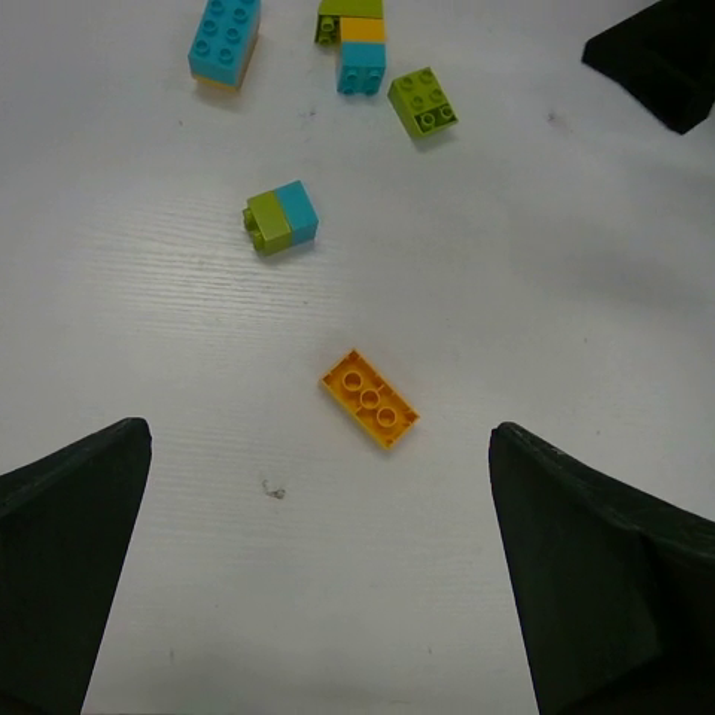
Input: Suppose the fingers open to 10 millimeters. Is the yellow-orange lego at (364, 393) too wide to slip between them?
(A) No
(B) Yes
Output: B
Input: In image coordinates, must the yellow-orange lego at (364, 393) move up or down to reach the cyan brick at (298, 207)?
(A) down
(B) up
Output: B
